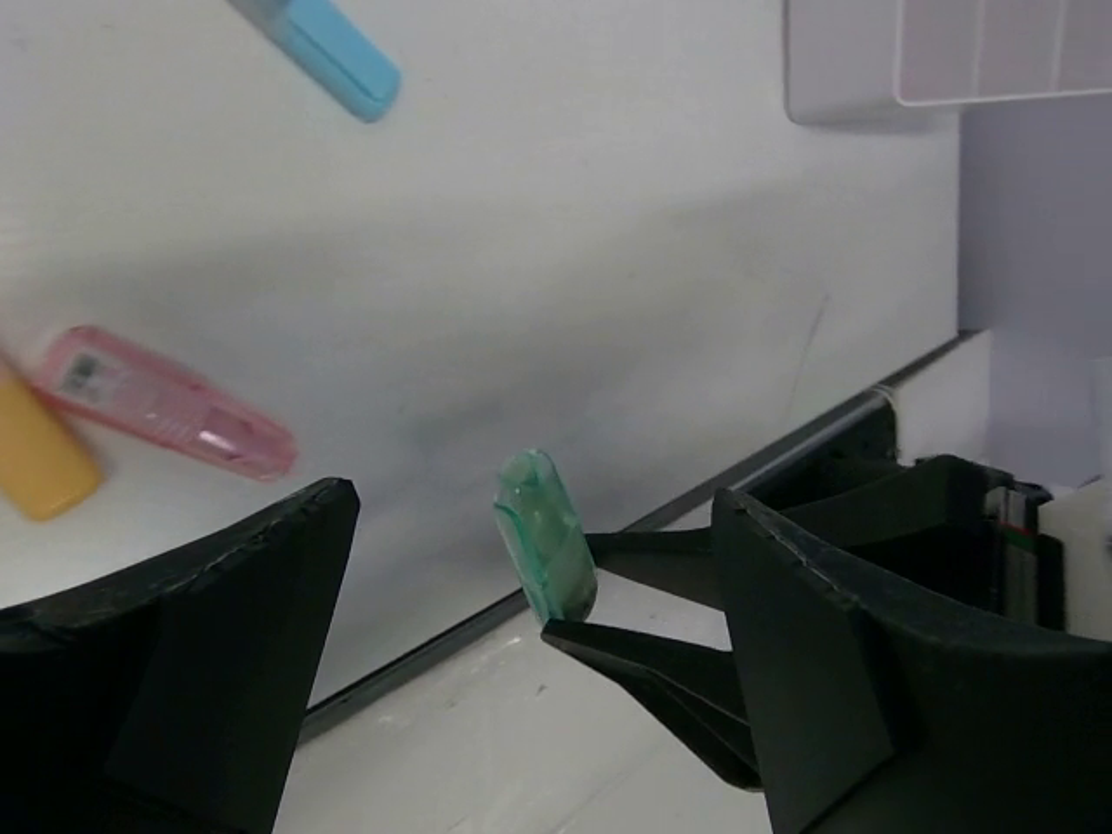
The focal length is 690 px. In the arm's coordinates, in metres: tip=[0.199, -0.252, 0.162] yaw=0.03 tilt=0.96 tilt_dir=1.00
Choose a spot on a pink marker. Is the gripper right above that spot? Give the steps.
Pink marker: pixel (94, 374)
Spot straight below the gripper: (300, 423)
Error right in the picture: about -0.067 m
Error up in the picture: about 0.022 m
Picture right, in the arm's axes = (cos(yaw), sin(yaw)) = (cos(0.03), sin(0.03)) = (1.000, 0.030)
Picture up, in the arm's axes = (-sin(yaw), cos(yaw)) = (-0.030, 1.000)
Move = error right * picture right + error up * picture up = -0.067 * (1.000, 0.030) + 0.022 * (-0.030, 1.000) = (-0.068, 0.020) m
New position = tip + move = (0.199, -0.252) + (-0.068, 0.020) = (0.131, -0.232) m
Length of the move = sqrt((-0.068)^2 + 0.020^2) = 0.071 m
Lined up (within 0.02 m)? 0.071 >= 0.02, so no
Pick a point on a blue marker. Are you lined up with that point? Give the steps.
Blue marker: pixel (310, 30)
Spot straight below the gripper: (300, 423)
Error right in the picture: about 0.003 m
Error up in the picture: about 0.139 m
Picture right, in the arm's axes = (cos(yaw), sin(yaw)) = (cos(0.03), sin(0.03)) = (1.000, 0.030)
Picture up, in the arm's axes = (-sin(yaw), cos(yaw)) = (-0.030, 1.000)
Move = error right * picture right + error up * picture up = 0.003 * (1.000, 0.030) + 0.139 * (-0.030, 1.000) = (-0.001, 0.139) m
New position = tip + move = (0.199, -0.252) + (-0.001, 0.139) = (0.198, -0.113) m
Length of the move = sqrt((-0.001)^2 + 0.139^2) = 0.139 m
Lined up (within 0.02 m)? 0.139 >= 0.02, so no
